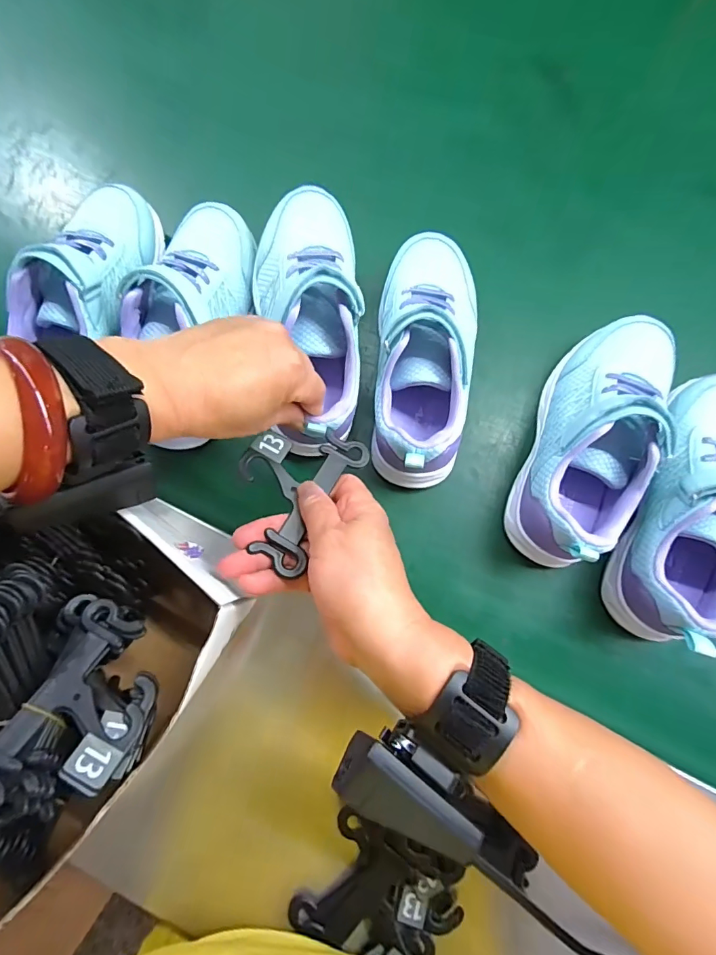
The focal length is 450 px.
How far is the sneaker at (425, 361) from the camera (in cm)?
35.4
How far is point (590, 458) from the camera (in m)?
0.30
